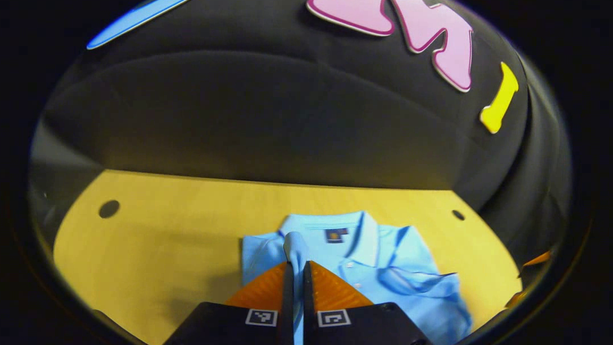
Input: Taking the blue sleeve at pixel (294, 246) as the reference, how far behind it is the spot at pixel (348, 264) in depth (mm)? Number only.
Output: 67
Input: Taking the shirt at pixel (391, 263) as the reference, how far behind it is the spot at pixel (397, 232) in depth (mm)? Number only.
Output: 68
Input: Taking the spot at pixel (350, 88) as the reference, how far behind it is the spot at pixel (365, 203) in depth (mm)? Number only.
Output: 126
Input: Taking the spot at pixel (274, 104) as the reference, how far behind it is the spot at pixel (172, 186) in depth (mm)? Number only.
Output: 55
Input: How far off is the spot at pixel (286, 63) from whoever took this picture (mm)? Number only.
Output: 175
